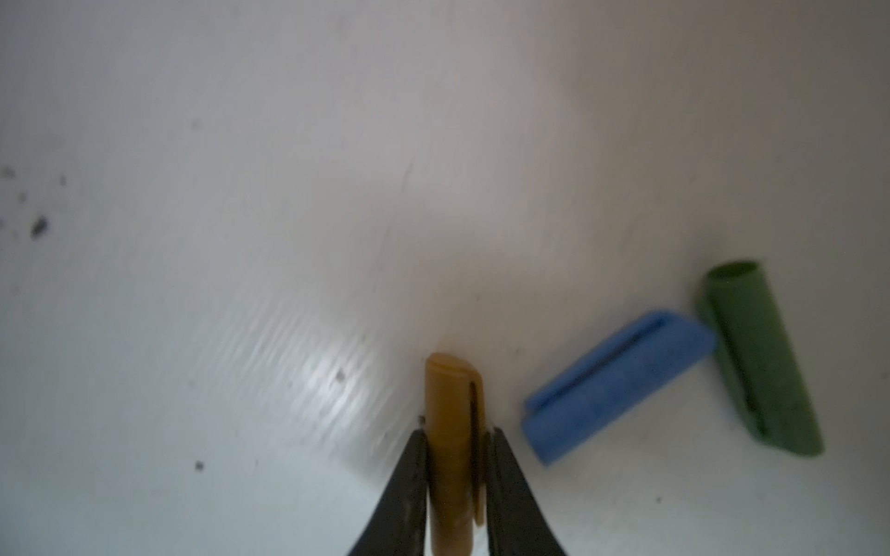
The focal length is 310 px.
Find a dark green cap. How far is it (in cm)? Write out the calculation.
Location: (737, 304)
Edges: (721, 265), (790, 451)
Apparent size = √((790 − 721)² + (451 − 265)²) = 198 px
True size ≈ 5.7 cm
Distance = focal length × true size / apparent size = 310 × 5.7 / 198 = 8.9 cm
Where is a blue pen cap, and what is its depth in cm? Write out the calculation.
Location: (663, 342)
Edges: (527, 438), (694, 321)
Apparent size = √((694 − 527)² + (438 − 321)²) = 204 px
True size ≈ 5.6 cm
Distance = focal length × true size / apparent size = 310 × 5.6 / 204 = 8.5 cm
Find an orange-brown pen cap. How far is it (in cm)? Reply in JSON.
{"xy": [455, 406], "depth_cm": 8.4}
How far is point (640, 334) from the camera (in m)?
0.090
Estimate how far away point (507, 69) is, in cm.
8.4
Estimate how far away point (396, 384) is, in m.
0.095
